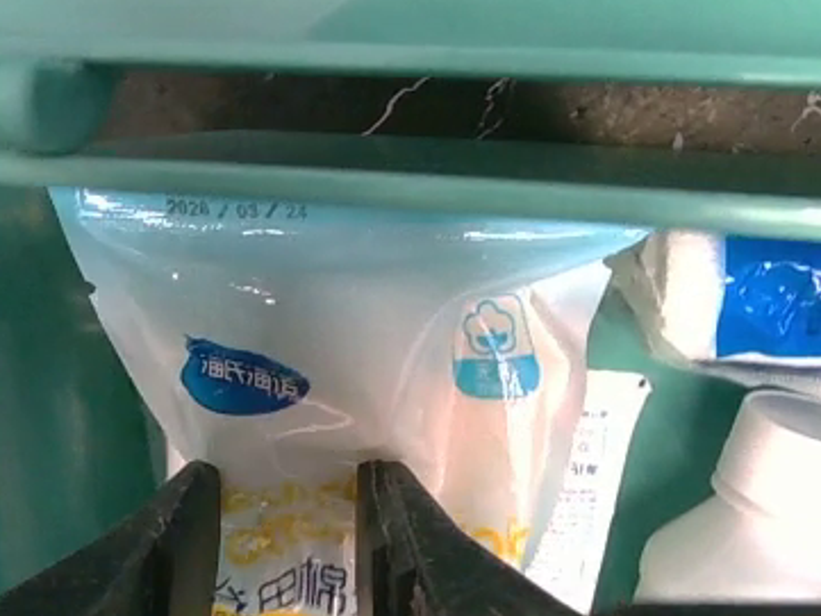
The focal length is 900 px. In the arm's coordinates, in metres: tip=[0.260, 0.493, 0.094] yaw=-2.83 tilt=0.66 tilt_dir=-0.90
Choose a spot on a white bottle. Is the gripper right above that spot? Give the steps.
White bottle: at (806, 469)
Spot straight below the gripper: (287, 477)
Gap right in the image ≈ 0.088 m
Gap up in the image ≈ -0.002 m
Image right, in the arm's axes = (cos(yaw), sin(yaw)) = (cos(-2.83), sin(-2.83)) = (-0.952, -0.307)
Image up, in the arm's axes = (-sin(yaw), cos(yaw)) = (0.307, -0.952)
Move = gap right * image right + gap up * image up = 0.088 * (-0.952, -0.307) + (-0.002) * (0.307, -0.952) = (-0.084, -0.025) m
Goal = tip + move = (0.260, 0.493) + (-0.084, -0.025) = (0.176, 0.468) m
Distance to move = sqrt((-0.084)^2 + (-0.025)^2) = 0.088 m
Lined up (within 0.02 m)? 0.088 >= 0.02, so no
